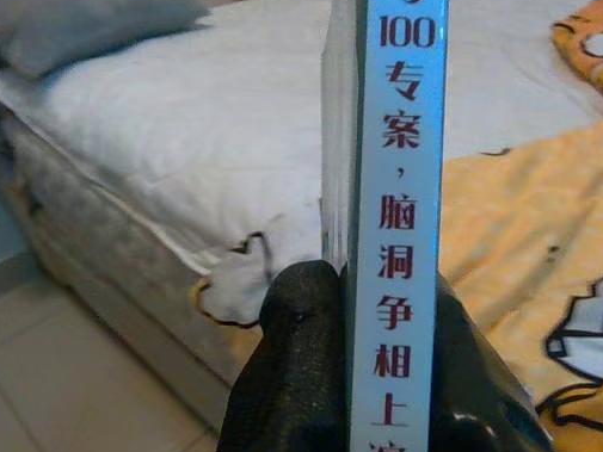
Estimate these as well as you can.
The depth gap between the spot at x=338, y=441 and the farther spot at x=200, y=227 is fifty-two centimetres.
The estimated depth of the spot at x=601, y=341 from the camera is thirty-three centimetres.
From where the picture was taken, the spot at x=176, y=124 is about seventy-one centimetres away.
The z-distance from the camera to the spot at x=549, y=242 is forty centimetres.
The spot at x=573, y=178 lies at roughly forty-six centimetres from the camera.
In this image, the depth of the spot at x=462, y=284 is roughly thirty-eight centimetres.
